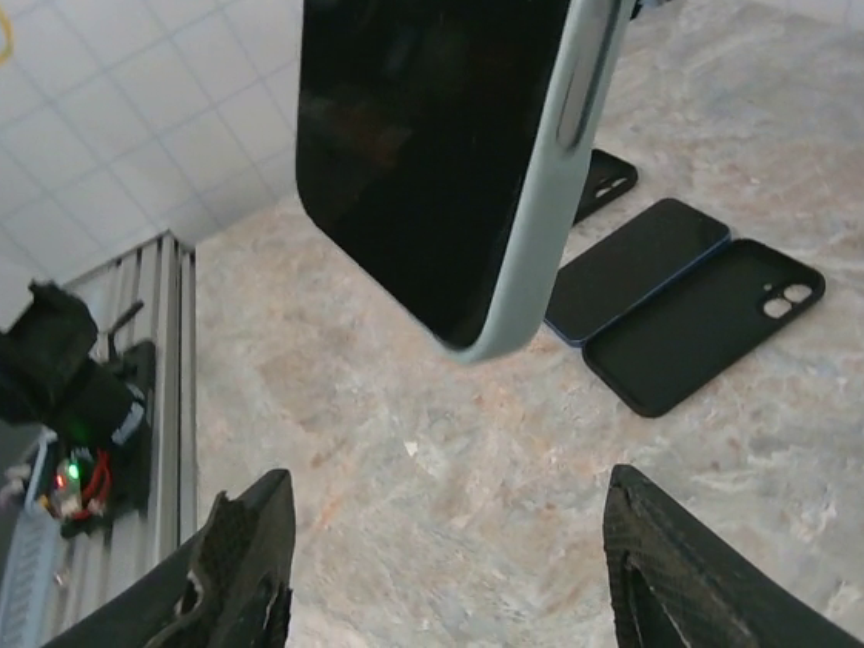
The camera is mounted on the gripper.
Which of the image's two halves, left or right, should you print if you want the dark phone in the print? Right
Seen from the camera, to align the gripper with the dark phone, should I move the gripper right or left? Right
